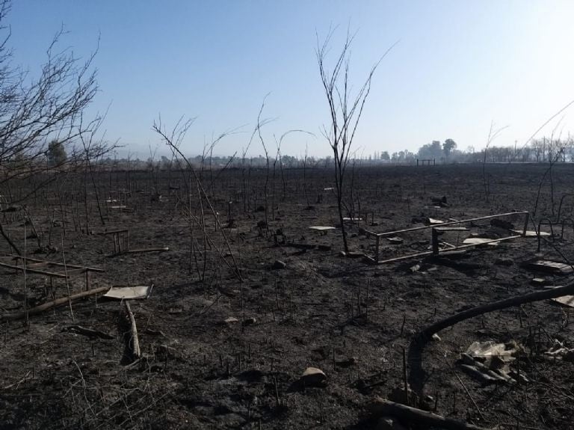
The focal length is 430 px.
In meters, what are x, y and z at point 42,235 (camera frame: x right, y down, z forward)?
(-5.66, 0.47, 9.85)

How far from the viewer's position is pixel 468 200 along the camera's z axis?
16.9 metres

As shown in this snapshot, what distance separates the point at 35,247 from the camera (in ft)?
28.2

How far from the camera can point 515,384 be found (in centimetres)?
327

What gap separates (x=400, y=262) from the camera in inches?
287

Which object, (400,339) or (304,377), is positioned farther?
(400,339)

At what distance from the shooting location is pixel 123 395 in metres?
3.04

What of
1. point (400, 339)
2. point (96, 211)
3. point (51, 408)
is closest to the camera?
point (51, 408)

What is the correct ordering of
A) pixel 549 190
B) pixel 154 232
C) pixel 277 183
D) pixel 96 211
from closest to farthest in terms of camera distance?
pixel 154 232 → pixel 96 211 → pixel 549 190 → pixel 277 183

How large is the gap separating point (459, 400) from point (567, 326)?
2.16 metres

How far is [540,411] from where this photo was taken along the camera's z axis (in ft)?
9.62

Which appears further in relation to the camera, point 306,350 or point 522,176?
point 522,176

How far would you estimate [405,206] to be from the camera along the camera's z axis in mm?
14992

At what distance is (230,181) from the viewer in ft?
103

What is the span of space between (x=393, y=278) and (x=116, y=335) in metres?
3.92

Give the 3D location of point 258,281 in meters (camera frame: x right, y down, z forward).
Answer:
(-0.41, 0.97, 6.21)

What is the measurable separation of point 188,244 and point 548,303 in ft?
20.9

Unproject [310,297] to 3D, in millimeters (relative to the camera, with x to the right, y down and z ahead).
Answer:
(304, 1063, 5508)

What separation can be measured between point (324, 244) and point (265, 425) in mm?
5950

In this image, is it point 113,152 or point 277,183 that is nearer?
point 113,152

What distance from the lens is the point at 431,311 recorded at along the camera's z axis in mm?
4961

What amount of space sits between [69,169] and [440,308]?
515 centimetres

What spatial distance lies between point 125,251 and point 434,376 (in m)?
6.15
